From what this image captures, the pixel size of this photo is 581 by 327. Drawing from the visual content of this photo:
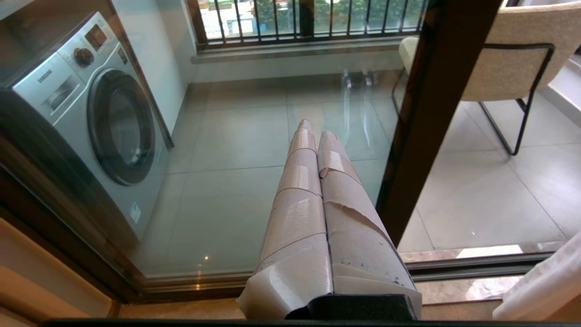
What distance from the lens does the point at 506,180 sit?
4.741 feet

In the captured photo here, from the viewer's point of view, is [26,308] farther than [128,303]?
No

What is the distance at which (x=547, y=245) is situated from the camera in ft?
3.918

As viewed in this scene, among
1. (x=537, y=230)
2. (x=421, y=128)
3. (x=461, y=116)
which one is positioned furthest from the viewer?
(x=461, y=116)

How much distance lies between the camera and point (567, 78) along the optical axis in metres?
1.751

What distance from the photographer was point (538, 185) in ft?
4.655

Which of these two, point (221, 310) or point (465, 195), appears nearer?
point (221, 310)

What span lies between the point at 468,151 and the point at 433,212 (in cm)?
50.6

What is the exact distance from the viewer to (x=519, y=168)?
1.500m

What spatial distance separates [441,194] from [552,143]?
2.665 ft

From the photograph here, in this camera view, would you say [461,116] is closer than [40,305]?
No

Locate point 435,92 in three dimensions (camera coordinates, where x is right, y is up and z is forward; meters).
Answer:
(0.217, 0.111, 0.426)

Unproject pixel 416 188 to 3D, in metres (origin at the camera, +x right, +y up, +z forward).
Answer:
(0.259, -0.039, 0.584)

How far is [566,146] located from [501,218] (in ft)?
2.436

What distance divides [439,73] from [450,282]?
955 millimetres

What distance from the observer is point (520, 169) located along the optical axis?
1495 millimetres

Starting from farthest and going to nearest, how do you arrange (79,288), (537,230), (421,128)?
(537,230) > (79,288) > (421,128)

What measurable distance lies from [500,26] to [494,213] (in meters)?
0.791

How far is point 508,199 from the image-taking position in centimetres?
137.4

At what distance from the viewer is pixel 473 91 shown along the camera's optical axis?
1300 mm

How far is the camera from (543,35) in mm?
1071

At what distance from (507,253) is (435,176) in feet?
1.480

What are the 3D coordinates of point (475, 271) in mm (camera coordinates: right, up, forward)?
(710, -388, 1089)
